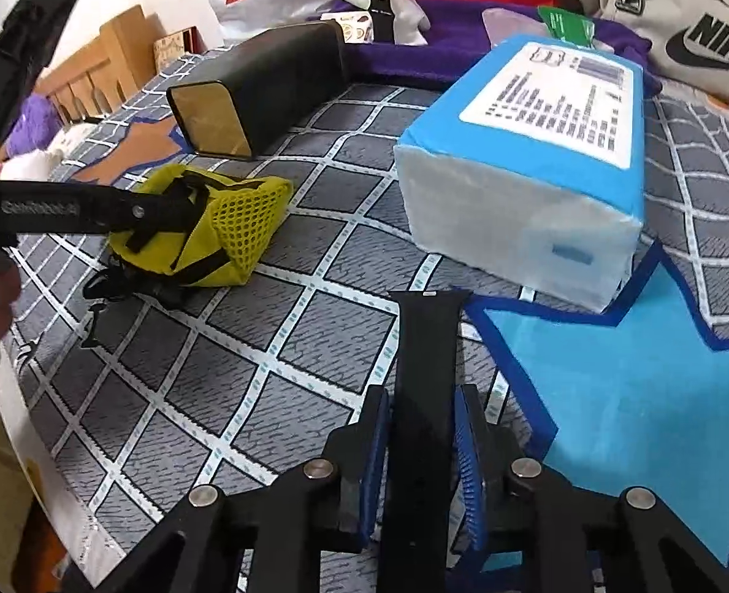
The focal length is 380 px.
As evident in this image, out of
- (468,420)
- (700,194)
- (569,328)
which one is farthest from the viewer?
(700,194)

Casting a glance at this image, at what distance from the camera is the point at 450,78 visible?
23.6 centimetres

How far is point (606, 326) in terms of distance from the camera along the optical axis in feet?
0.404

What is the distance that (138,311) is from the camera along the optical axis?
17.6 centimetres

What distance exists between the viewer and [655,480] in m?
0.085

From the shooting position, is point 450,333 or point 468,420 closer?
point 468,420

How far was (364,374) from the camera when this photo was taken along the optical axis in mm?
134

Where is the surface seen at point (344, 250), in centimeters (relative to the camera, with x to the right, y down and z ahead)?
(-0.9, -2.1, 16.9)

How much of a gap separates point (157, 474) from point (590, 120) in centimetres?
21.9

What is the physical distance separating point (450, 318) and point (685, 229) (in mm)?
142

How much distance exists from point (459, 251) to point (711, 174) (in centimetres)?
19.0

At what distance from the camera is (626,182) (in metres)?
0.095

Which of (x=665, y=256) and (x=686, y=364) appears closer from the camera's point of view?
(x=686, y=364)

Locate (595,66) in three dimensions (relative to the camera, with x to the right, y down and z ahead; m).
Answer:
(0.114, -0.122, 0.142)

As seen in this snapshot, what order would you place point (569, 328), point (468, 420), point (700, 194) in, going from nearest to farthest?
point (468, 420)
point (569, 328)
point (700, 194)

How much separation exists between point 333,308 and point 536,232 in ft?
0.271

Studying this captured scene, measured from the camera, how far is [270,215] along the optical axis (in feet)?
0.566

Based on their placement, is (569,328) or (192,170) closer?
(569,328)

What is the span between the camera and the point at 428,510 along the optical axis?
0.328 ft

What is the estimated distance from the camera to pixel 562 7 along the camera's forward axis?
0.994 ft

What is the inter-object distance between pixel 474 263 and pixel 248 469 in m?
0.119

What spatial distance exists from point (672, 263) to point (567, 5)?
0.382 metres

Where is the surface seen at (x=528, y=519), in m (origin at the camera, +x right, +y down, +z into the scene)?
(0.032, 0.045, 0.062)
